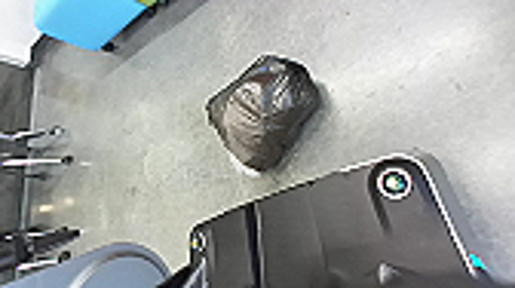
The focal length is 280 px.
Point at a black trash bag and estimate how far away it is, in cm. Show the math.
Location: (259, 111)
Opposite edges: (228, 148), (306, 70)
Size in pixels = √((306 − 228)² + (148 − 70)²) = 110 px
Real size ≈ 33.6 cm
Depth = focal length × real size ÷ size in pixels = 280 × 33.6 ÷ 110 = 85.5 cm
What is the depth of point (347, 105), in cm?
86.2
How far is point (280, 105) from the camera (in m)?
0.796
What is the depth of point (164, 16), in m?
1.551
